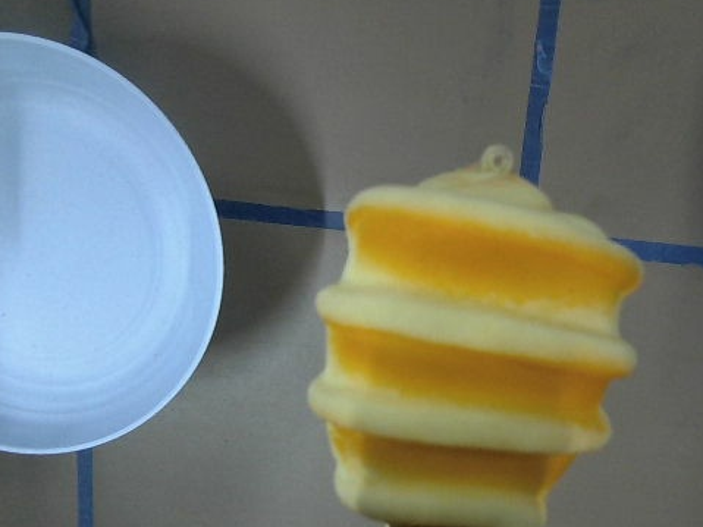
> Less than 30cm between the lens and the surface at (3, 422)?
No
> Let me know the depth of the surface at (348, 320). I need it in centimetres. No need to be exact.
12cm, roughly.
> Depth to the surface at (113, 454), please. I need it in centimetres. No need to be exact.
The depth is 42cm.
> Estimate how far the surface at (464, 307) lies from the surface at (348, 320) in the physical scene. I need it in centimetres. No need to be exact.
About 2cm, straight-line.
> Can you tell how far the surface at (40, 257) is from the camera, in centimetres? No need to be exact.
The camera is 41cm from the surface at (40, 257).
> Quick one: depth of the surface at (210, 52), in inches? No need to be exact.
14in, roughly.
